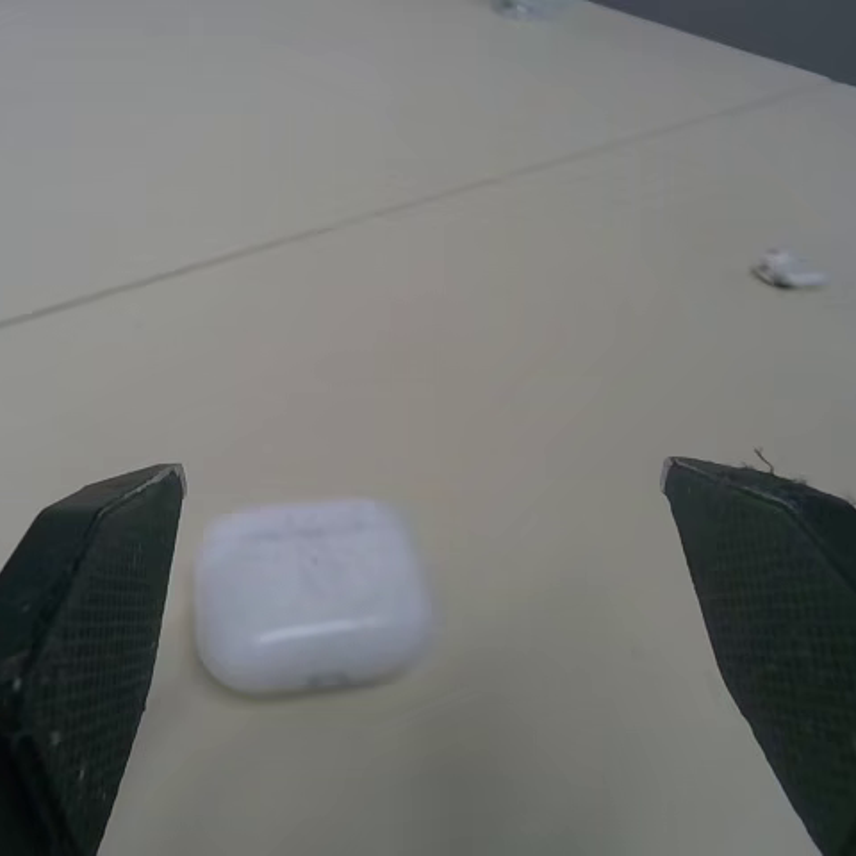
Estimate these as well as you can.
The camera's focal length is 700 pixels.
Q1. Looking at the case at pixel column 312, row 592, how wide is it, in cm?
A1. 5.5 cm

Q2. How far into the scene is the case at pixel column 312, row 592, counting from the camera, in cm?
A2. 16.0 cm

